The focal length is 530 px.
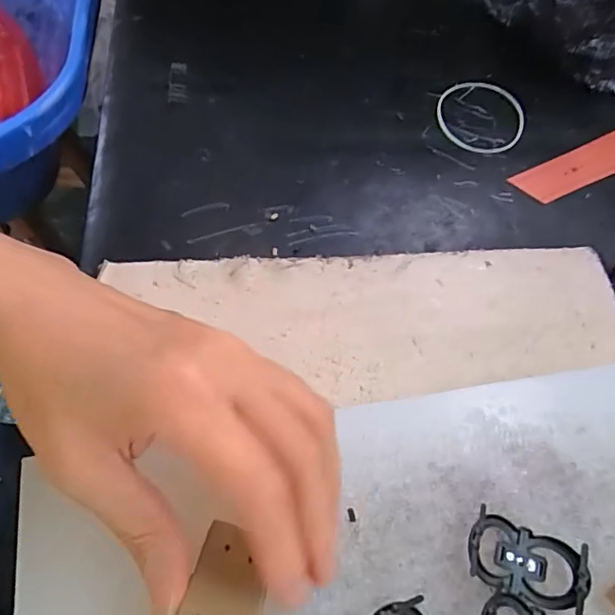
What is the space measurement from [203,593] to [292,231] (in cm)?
22.4

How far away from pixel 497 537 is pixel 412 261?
0.158m

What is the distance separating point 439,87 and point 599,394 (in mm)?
280

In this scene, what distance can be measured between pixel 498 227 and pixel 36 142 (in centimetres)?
35.4

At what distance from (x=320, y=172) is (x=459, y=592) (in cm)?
27.1

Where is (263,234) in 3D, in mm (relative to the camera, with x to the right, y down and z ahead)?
(-29, -47, 343)

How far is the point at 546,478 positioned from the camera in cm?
23.4

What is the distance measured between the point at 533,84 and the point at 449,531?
1.220 feet

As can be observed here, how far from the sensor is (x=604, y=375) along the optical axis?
0.264 metres

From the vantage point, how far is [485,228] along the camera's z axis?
1.205 ft

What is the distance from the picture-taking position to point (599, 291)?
319mm

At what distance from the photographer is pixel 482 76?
44.5 cm

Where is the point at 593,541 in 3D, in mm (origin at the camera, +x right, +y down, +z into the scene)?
(122, 100, 223)

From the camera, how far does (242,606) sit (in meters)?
0.179

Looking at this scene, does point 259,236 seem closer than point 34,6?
Yes

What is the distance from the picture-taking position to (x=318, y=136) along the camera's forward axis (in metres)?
0.394

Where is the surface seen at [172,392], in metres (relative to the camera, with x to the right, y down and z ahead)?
(-0.039, 0.025, 0.153)

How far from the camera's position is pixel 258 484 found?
6.07 inches

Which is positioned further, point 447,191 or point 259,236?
point 447,191

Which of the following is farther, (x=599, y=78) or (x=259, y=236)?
(x=599, y=78)

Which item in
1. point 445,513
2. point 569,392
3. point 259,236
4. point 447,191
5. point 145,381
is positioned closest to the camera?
point 145,381

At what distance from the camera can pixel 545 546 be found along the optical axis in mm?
216

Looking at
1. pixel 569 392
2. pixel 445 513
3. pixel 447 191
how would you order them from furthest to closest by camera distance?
pixel 447 191
pixel 569 392
pixel 445 513
